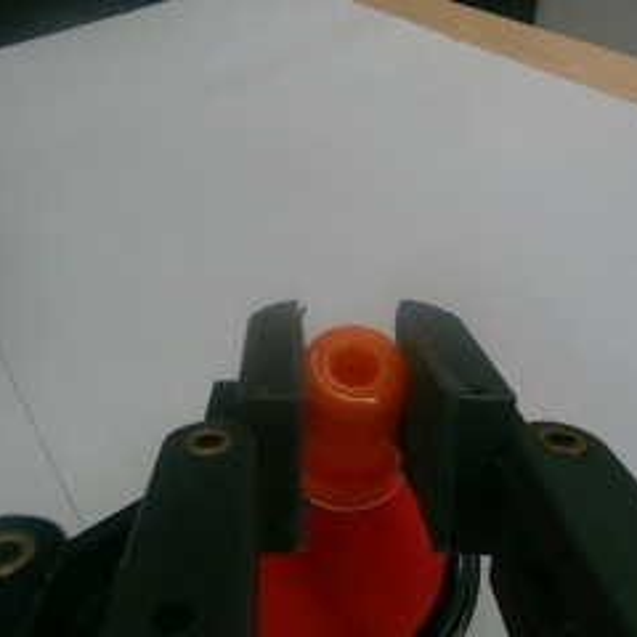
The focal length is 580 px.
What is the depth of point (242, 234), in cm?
22.2
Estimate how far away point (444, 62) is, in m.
0.32
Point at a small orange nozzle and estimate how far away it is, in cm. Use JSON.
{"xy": [356, 364], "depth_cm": 9.5}
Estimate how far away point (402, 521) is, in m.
0.12
